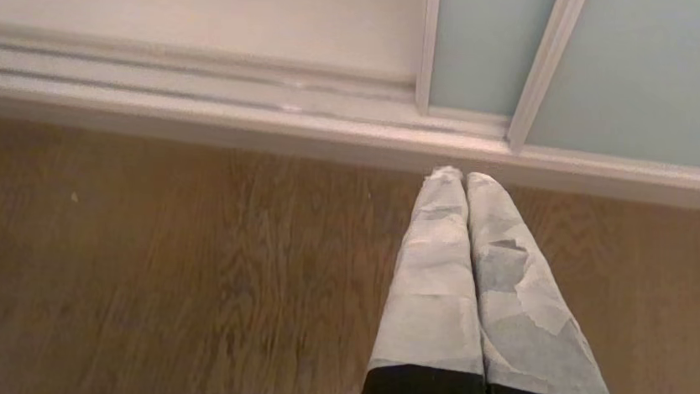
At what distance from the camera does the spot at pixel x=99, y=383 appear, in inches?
Around 26.2 in
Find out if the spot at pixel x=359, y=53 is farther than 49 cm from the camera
Yes
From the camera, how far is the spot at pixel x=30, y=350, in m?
Around 0.686 m
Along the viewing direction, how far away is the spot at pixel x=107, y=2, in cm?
Around 81.0 cm
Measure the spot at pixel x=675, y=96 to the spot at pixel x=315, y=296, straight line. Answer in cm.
Around 47.9 cm
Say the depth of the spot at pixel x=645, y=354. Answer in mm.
Around 637 mm
